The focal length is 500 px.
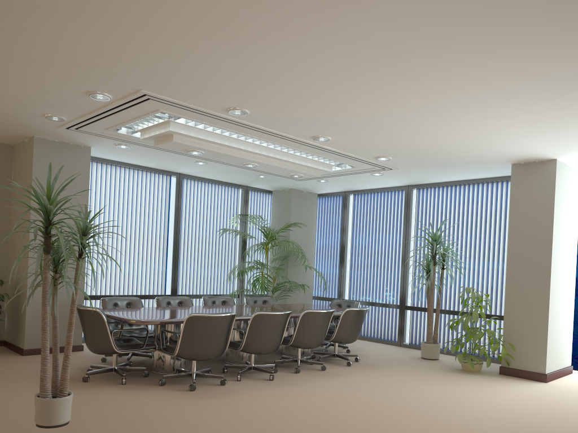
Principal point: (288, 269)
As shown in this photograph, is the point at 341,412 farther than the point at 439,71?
Yes

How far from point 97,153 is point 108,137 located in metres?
1.27

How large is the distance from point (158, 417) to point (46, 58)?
127 inches

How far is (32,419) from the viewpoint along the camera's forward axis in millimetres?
4246

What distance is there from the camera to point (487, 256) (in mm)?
8391

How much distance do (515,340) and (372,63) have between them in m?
4.83

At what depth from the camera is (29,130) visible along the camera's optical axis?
21.6 ft

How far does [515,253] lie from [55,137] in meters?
6.65

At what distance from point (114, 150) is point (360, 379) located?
4925 millimetres

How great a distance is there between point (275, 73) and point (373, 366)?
4.57m

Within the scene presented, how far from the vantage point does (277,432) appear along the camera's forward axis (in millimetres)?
4204

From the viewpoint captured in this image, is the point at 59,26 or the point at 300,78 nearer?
the point at 59,26

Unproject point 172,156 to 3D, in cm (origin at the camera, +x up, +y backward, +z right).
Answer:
(177, -778, -182)

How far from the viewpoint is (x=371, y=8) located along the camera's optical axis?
3105 millimetres

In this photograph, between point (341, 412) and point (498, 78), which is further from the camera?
point (341, 412)

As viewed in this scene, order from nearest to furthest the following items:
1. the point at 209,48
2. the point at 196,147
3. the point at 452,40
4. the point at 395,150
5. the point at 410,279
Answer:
1. the point at 452,40
2. the point at 209,48
3. the point at 196,147
4. the point at 395,150
5. the point at 410,279

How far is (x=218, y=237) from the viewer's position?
1004 cm

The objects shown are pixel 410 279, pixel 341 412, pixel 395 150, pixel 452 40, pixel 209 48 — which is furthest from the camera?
pixel 410 279

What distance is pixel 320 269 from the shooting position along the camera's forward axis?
11.1 meters

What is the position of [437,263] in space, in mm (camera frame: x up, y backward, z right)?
(104, -8114, 2424)

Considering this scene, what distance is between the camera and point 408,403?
5.35m

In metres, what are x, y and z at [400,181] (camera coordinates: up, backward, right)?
(1.59, -9.02, 2.02)

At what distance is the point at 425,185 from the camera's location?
909cm
